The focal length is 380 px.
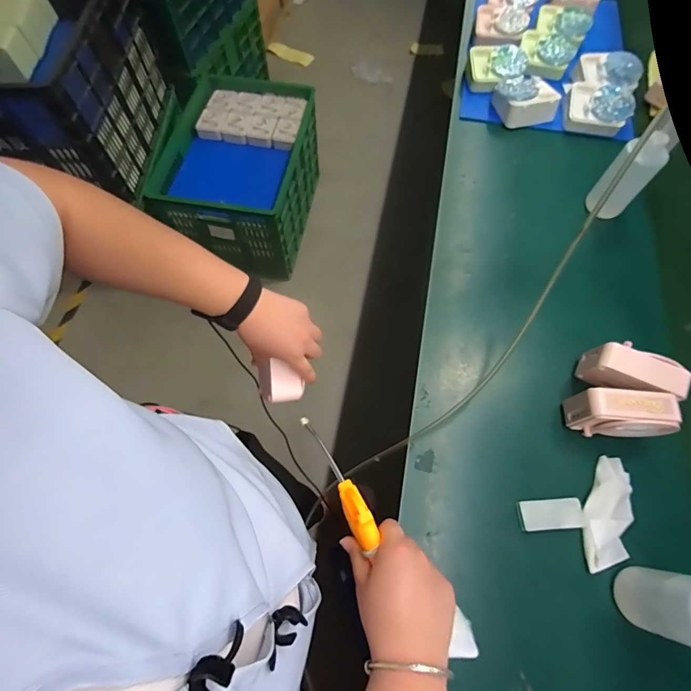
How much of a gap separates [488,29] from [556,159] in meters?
0.424

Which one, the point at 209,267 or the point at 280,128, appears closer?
the point at 209,267

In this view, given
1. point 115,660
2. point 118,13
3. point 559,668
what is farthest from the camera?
point 118,13

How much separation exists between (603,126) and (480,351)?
0.628 m

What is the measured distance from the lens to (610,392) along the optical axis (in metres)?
0.557

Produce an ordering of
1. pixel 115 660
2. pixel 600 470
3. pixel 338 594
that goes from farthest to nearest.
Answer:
pixel 338 594
pixel 600 470
pixel 115 660

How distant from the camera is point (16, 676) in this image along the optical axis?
14.6 centimetres

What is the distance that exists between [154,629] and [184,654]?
0.023 meters

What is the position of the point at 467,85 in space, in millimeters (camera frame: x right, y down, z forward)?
(301, -639, 943)

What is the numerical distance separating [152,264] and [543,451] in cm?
62.0

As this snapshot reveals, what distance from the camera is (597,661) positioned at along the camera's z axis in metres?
0.511

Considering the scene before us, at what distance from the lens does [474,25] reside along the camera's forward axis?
1.001 m

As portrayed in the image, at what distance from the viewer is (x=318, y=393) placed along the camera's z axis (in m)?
1.399

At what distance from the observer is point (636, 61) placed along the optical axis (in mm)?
885

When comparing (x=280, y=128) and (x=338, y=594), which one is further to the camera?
(x=280, y=128)

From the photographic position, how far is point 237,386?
1.818 metres

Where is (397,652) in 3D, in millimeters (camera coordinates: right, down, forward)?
(40, 233, 290)

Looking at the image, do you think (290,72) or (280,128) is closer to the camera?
(280,128)

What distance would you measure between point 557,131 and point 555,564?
0.897 meters

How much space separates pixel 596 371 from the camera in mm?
597

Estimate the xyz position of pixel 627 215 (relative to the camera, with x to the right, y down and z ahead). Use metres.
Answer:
(0.575, -0.265, 0.781)

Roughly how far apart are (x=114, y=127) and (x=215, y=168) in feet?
1.175

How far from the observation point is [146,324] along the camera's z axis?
1701 millimetres
